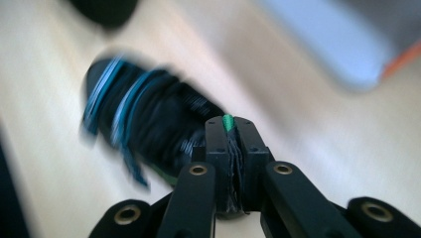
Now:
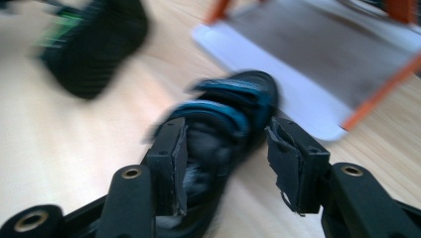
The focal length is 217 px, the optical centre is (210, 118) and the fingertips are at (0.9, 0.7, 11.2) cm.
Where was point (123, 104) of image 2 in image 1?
[147, 37]
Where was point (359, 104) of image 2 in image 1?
[408, 46]
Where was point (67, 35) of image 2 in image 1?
out of view
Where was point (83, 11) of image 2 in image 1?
out of view
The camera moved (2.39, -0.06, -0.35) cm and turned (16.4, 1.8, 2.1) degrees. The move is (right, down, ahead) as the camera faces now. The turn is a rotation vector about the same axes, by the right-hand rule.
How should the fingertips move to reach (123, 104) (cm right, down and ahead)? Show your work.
In image 1: (147, 37)
Lens distortion: small
Without the rotation = (147, 37) rotated by (-16.4, -1.8, -2.1) degrees = (142, 104)
Shift in x = 142 - 123 = 19 px
Pixels from centre = 142 - 210 = -68 px
Depth = (focal length * move right - pixels from centre * move ahead) / shift = (217 * 2.39 - (-68) * (-0.35)) / 19 = (518.63 - 23.8) / 19 = 494.83 / 19 = 26.0 cm
Right of the camera = (x - centre x) * depth / focal length = (123 - 210) * 26.0 / 217 = -10.4 cm
Down from the camera = (y - centre y) * depth / focal length = (104 - 118) * 26.0 / 217 = -1.7 cm
From the fingertips = (right, down, depth) - fingertips = (-10.4, -1.7, 26.0) - (0.9, 0.7, 11.2) = (-11.3, -2.4, 14.8) cm
Would the fingertips close on that exact spot? no
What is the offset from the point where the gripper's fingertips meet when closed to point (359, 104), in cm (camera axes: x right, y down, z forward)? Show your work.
In image 1: (408, 46)
Lens distortion: small
Without the rotation = (408, 46) rotated by (-16.4, -1.8, -2.1) degrees = (384, 105)
Shift in x = 384 - 359 = 25 px
Pixels from centre = 384 - 210 = 174 px
Depth = (focal length * move right - pixels from centre * move ahead) / shift = (217 * 2.39 - 174 * (-0.35)) / 25 = (518.63 - (-60.9)) / 25 = 579.53 / 25 = 23.2 cm
Right of the camera ~ 16.2 cm
Down from the camera ~ -1.5 cm
From the fingertips = (right, down, depth) - fingertips = (16.2, -1.5, 23.2) - (0.9, 0.7, 11.2) = (15.3, -2.2, 12.0) cm
Would the fingertips close on that exact spot? no
